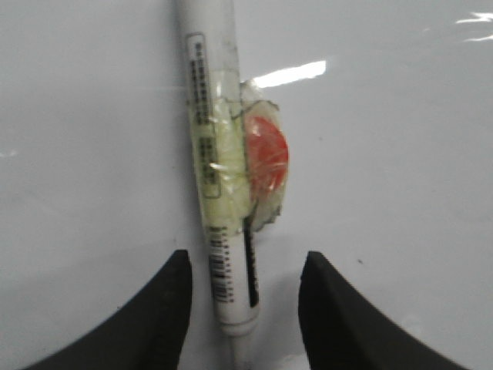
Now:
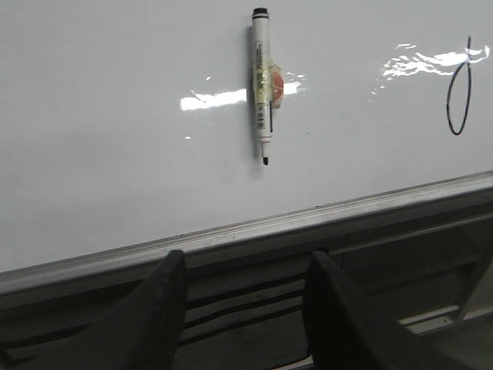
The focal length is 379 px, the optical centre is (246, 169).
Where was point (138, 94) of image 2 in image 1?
out of view
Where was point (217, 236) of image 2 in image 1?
out of view
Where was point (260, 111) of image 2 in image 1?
[217, 251]
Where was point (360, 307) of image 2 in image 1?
on the gripper
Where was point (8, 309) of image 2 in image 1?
out of view
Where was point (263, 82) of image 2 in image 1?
[217, 165]
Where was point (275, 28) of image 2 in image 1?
out of view
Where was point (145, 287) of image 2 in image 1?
on the gripper
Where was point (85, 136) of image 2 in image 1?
out of view
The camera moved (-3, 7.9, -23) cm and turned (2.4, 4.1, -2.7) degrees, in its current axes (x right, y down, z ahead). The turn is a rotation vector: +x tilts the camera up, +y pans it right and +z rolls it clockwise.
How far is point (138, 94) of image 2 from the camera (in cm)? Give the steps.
Match in image 1: out of view, so can't triangulate
Estimated depth ≈ 33.5 cm
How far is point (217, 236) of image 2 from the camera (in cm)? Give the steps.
Match in image 1: out of view, so can't triangulate
Estimated depth ≈ 36.4 cm
